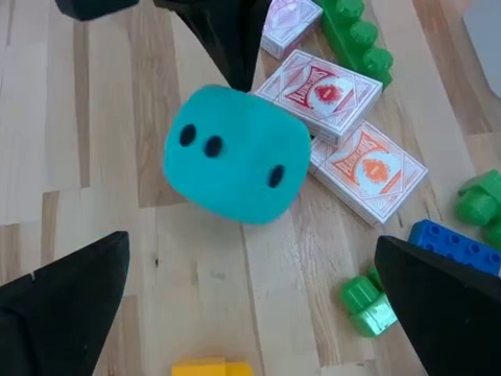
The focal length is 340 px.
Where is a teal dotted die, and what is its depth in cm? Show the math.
Position in the image: (237, 146)
Edges: (173, 123), (299, 186)
Size in the image = sqrt((299 - 173)**2 + (186 - 123)**2) = 141 px
Actual size ~ 10.0 cm
Depth = focal length * actual size / size in the image = 340 * 10.0 / 141 = 24.1 cm
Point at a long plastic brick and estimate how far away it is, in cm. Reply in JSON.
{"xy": [432, 236], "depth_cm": 27.2}
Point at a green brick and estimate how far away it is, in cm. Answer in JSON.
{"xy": [495, 207], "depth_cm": 27.3}
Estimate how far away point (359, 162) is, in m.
0.294
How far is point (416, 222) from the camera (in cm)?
28.9
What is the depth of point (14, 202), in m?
0.306
